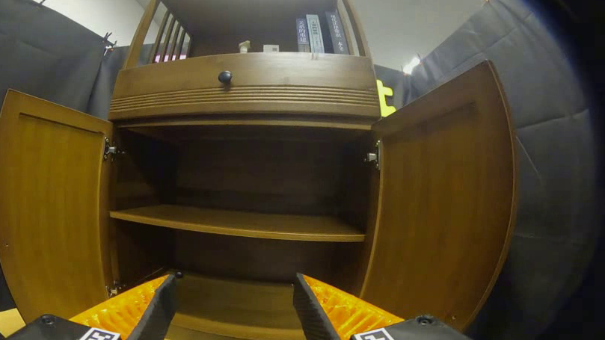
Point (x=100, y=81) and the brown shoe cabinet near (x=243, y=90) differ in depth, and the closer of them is the brown shoe cabinet near (x=243, y=90).
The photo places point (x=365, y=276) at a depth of 0.391 m.
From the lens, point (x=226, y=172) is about 0.740 m away.
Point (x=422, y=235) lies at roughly 0.266 m from the camera.
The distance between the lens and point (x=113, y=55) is 0.905 m.
